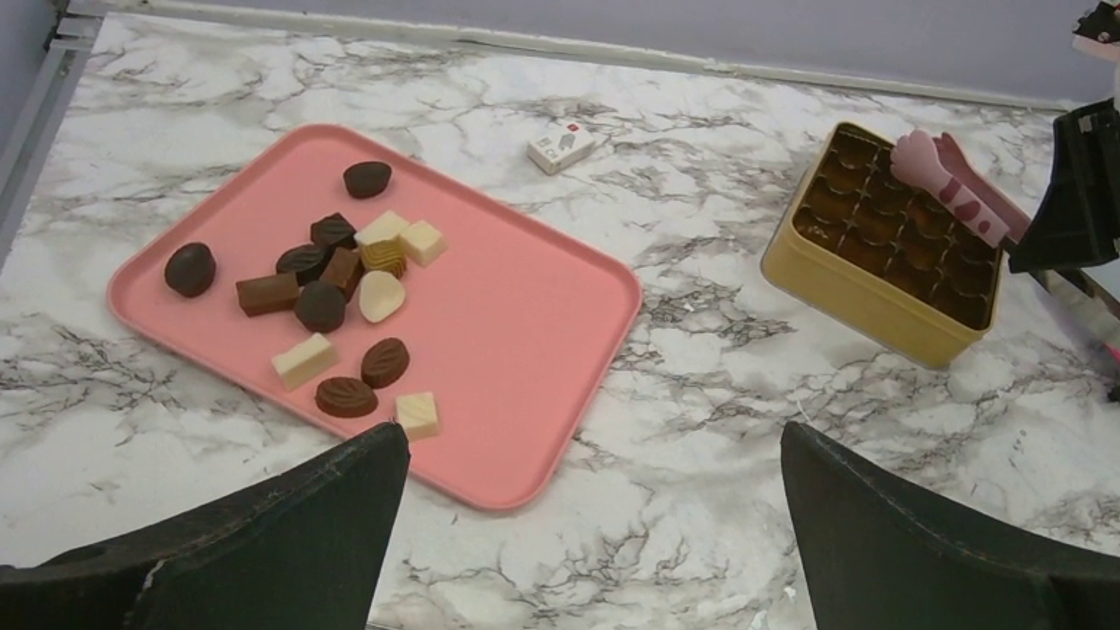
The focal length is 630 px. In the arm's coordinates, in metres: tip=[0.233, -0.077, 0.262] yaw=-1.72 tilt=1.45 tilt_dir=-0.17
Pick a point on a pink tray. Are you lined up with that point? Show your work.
Pink tray: at (511, 323)
Where the gripper would land if lowered vertically: (512, 627)
Error right in the image ~ -0.019 m
Error up in the image ~ 0.203 m
Image right, in the arm's axes = (cos(yaw), sin(yaw)) = (cos(-1.72), sin(-1.72)) = (-0.149, -0.989)
Image up, in the arm's axes = (-sin(yaw), cos(yaw)) = (0.989, -0.149)
Move = error right * image right + error up * image up = -0.019 * (-0.149, -0.989) + 0.203 * (0.989, -0.149) = (0.204, -0.011) m
New position = tip + move = (0.233, -0.077) + (0.204, -0.011) = (0.437, -0.088) m
Distance to move = sqrt(0.204**2 + (-0.011)**2) = 0.204 m
Lined up (within 0.02 m)? 0.204 >= 0.02, so no
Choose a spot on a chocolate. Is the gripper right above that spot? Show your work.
Chocolate: at (191, 268)
Where the gripper would land if lowered vertically: (512, 627)
Error right in the image ~ -0.225 m
Error up in the image ~ 0.202 m
Image right, in the arm's axes = (cos(yaw), sin(yaw)) = (cos(-1.72), sin(-1.72)) = (-0.149, -0.989)
Image up, in the arm's axes = (-sin(yaw), cos(yaw)) = (0.989, -0.149)
Move = error right * image right + error up * image up = -0.225 * (-0.149, -0.989) + 0.202 * (0.989, -0.149) = (0.233, 0.192) m
New position = tip + move = (0.233, -0.077) + (0.233, 0.192) = (0.466, 0.115) m
Distance to move = sqrt(0.233**2 + 0.192**2) = 0.302 m
Lined up (within 0.02 m)? 0.302 >= 0.02, so no
